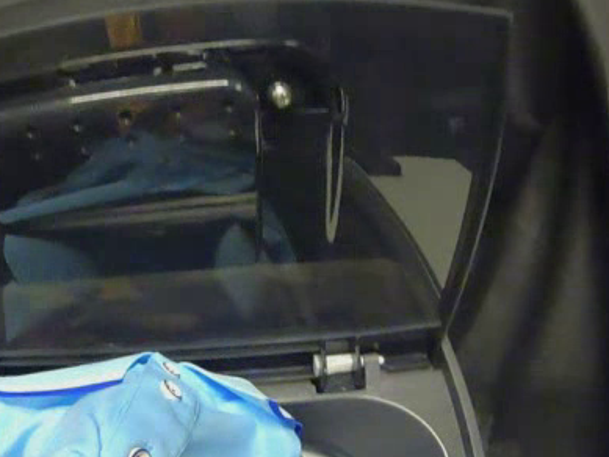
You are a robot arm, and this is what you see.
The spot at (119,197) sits 21.4 cm from the camera.
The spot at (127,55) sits 17.1 cm from the camera.
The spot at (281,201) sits 23.5 cm from the camera.
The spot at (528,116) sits 84.0 cm from the camera.
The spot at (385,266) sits 28.1 cm from the camera.
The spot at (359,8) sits 17.6 cm from the camera.
